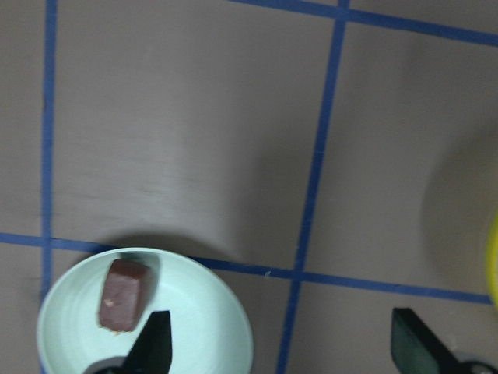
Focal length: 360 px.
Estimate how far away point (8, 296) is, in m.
0.352
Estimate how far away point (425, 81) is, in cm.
31.4
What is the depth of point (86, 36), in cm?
30.3
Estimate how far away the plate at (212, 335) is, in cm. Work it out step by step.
Real span ~ 18.5 cm
Edge pixels: (40, 310), (243, 310)
Span in pixels = 243 - 40 = 203 px
Distance = focal length * real span / span in pixels = 360 * 18.5 / 203 = 32.8 cm
